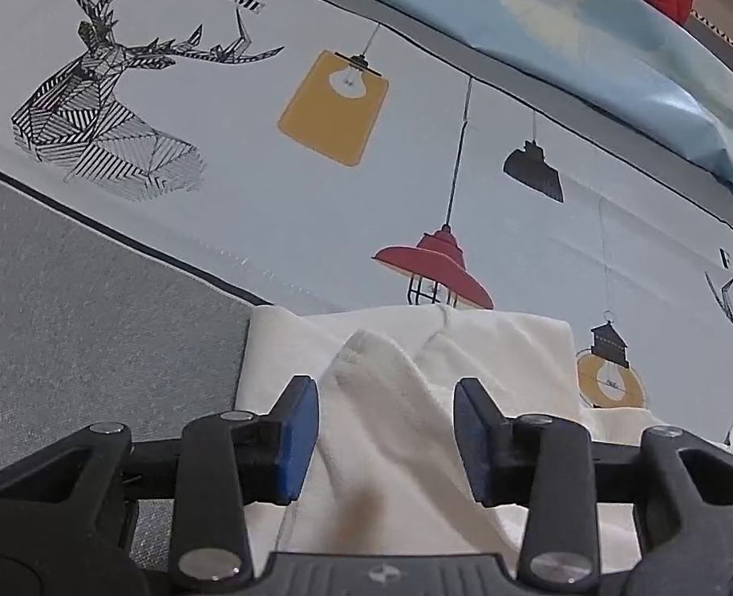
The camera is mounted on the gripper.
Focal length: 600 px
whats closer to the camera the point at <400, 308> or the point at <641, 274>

The point at <400, 308> is closer.

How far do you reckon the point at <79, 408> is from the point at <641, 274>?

Approximately 41.9 centimeters.

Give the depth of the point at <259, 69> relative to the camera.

About 40.6 centimeters.

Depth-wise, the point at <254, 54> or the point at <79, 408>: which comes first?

The point at <79, 408>.

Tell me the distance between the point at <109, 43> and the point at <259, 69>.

Close to 11.2 centimeters.

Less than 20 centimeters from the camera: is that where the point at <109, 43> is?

no

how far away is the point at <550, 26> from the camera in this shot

Its depth is about 59.9 centimeters.

